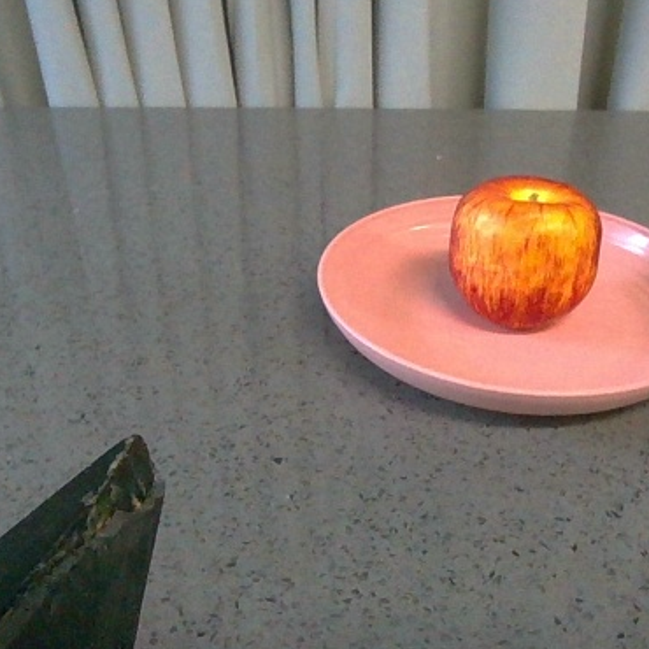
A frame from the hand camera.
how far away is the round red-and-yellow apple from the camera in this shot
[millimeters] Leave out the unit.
292
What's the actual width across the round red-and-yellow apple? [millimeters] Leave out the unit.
65
